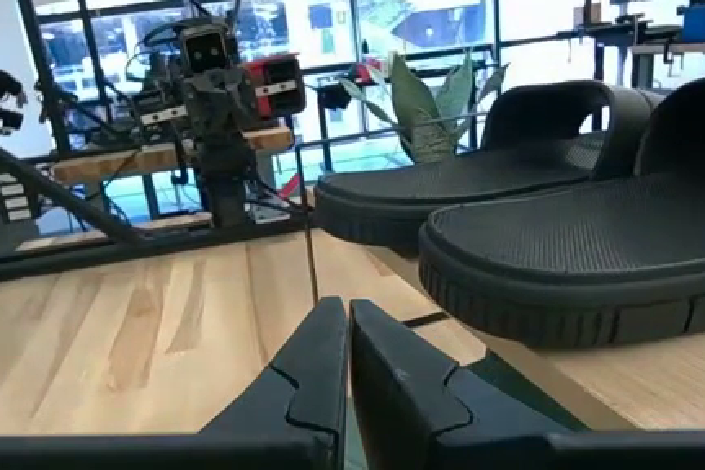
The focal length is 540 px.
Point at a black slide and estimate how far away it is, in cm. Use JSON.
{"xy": [536, 157], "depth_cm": 30.2}
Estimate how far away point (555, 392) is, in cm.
16.3
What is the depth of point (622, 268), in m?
0.165
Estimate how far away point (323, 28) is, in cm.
427.3
